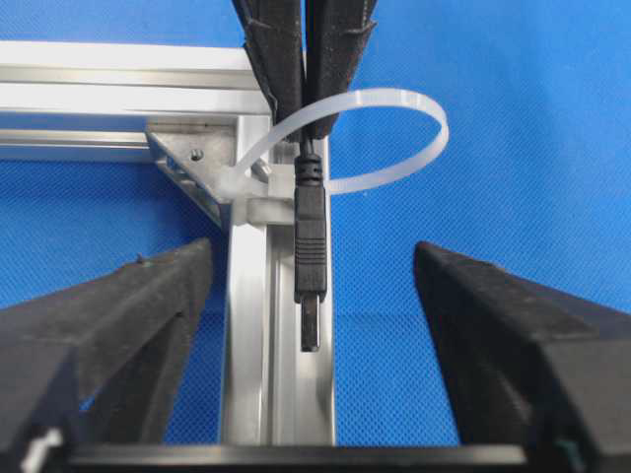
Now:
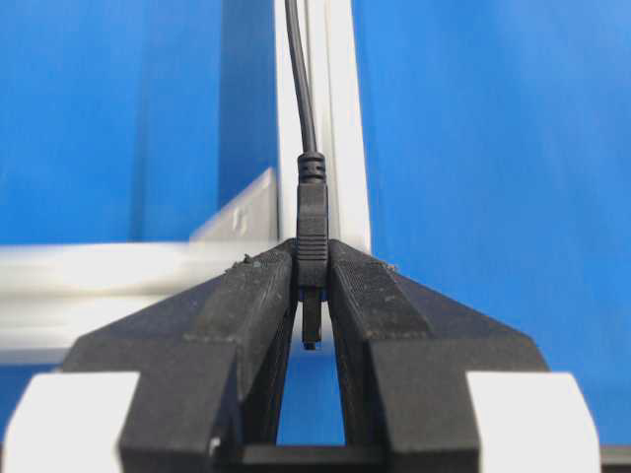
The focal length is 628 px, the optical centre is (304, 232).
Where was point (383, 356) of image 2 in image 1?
on the gripper
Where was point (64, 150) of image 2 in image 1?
out of view
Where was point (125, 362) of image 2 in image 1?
out of view
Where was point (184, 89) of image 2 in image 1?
out of view
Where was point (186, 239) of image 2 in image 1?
out of view
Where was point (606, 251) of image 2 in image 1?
out of view
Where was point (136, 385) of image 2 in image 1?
out of view
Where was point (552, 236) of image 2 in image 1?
out of view
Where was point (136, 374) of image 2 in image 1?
out of view
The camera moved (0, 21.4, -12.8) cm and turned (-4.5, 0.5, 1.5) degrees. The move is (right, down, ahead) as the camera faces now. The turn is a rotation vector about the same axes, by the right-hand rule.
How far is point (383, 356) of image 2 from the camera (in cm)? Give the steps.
Match in image 1: it moves with the camera, so can't triangulate
Estimated depth ≈ 7.3 cm
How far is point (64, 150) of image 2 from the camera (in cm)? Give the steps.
Match in image 1: out of view, so can't triangulate
Estimated depth ≈ 24.5 cm
